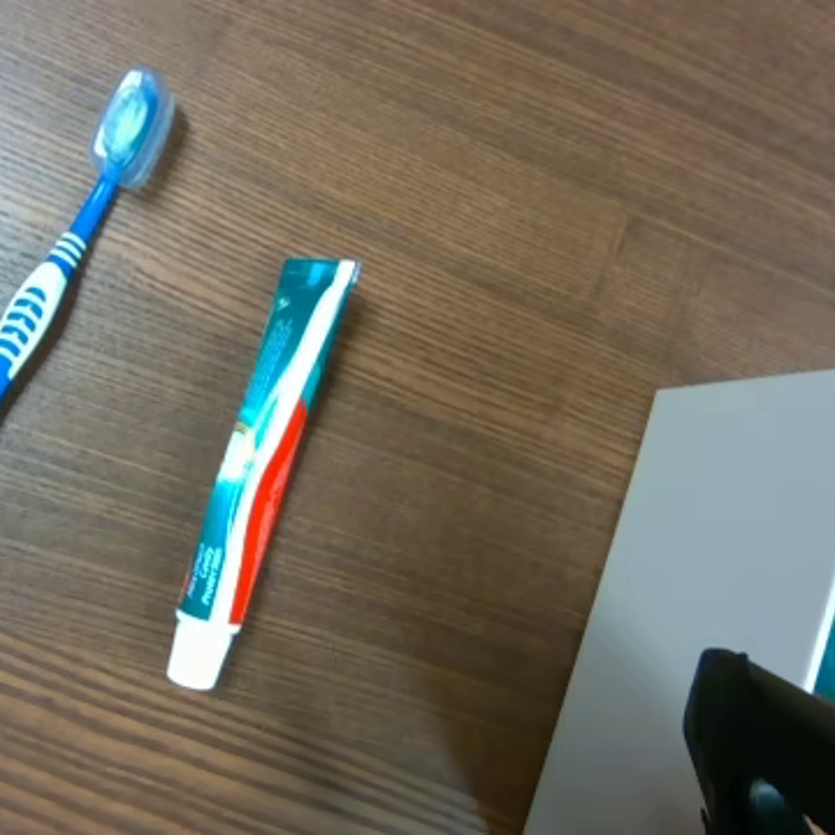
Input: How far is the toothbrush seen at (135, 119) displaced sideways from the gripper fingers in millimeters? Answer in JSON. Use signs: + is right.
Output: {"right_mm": -60}
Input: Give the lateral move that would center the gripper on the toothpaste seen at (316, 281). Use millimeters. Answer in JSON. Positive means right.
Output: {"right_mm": -4}
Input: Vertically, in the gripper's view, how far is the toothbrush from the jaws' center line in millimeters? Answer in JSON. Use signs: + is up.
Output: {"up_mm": 53}
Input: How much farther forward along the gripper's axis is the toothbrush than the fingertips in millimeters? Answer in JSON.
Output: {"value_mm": 179}
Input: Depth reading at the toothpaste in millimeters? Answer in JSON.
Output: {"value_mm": 245}
